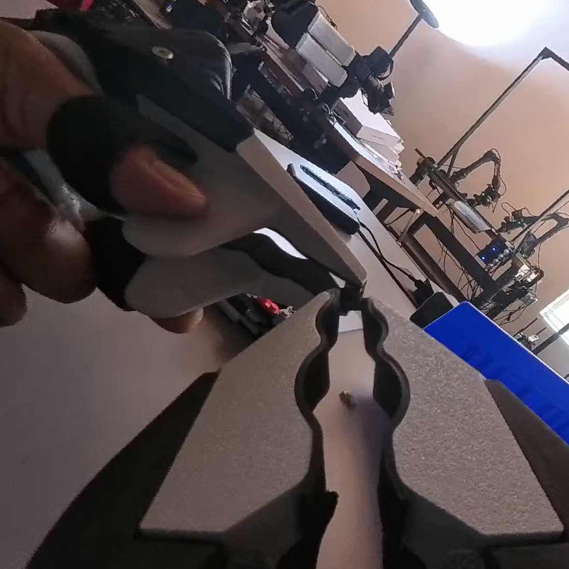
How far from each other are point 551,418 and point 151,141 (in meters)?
0.47

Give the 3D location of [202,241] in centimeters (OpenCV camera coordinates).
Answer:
(-2.5, -1.2, 14.4)

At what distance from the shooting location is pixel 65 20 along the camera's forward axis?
0.17 metres

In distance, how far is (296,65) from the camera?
1866 mm

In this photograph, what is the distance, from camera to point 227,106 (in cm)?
15.8

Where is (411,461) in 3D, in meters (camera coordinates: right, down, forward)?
(0.023, 0.032, 0.069)

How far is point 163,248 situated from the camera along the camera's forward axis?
14.0 cm

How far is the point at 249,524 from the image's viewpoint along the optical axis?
6.3 cm

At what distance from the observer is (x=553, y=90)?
359.5 centimetres

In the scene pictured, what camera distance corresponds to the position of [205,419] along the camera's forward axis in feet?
0.28

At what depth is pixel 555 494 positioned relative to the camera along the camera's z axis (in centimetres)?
6.0

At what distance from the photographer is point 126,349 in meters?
0.23

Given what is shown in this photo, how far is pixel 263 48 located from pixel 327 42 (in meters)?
0.37

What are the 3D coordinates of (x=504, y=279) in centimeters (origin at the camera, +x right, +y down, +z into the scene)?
(156.5, -2.9, 277.0)
